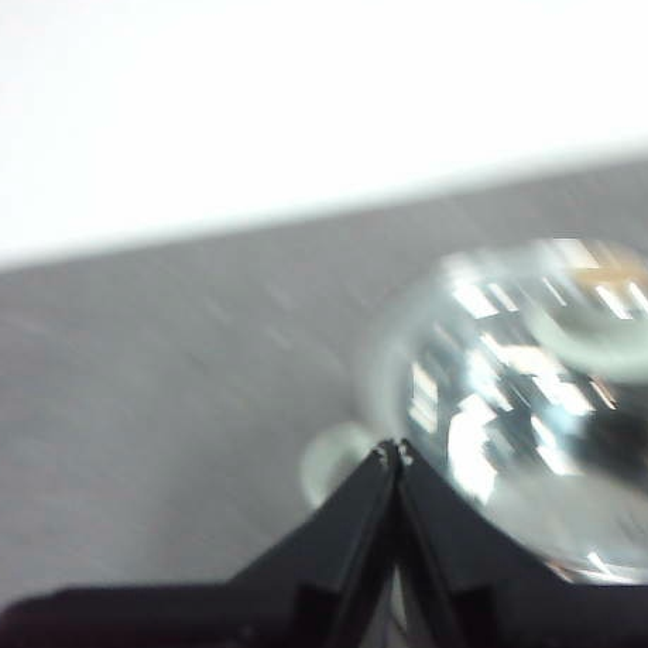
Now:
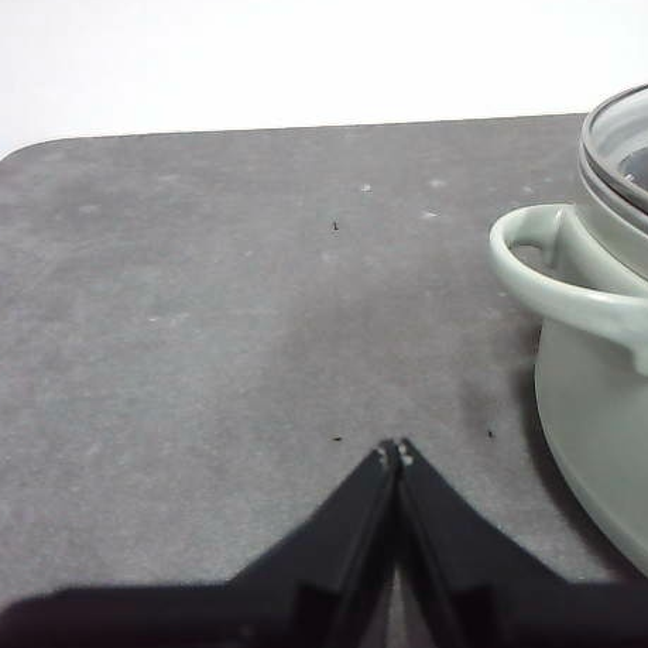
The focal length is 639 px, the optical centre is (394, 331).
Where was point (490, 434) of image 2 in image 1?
hidden
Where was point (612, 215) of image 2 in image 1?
hidden
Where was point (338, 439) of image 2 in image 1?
hidden
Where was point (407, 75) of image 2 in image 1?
[247, 184]
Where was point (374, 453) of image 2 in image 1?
on the gripper
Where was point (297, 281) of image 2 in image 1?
[170, 432]
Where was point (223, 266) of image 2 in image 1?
[100, 424]
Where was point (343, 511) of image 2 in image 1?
on the gripper
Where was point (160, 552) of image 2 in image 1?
out of view
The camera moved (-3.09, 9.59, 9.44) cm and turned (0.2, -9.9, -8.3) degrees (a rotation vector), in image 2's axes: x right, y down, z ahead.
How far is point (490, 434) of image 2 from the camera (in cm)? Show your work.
Match in image 1: hidden, so can't triangulate
Depth by eye ≈ 30.4 cm
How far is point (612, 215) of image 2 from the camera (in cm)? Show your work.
Match in image 1: hidden, so can't triangulate
Depth by eye ≈ 19.2 cm
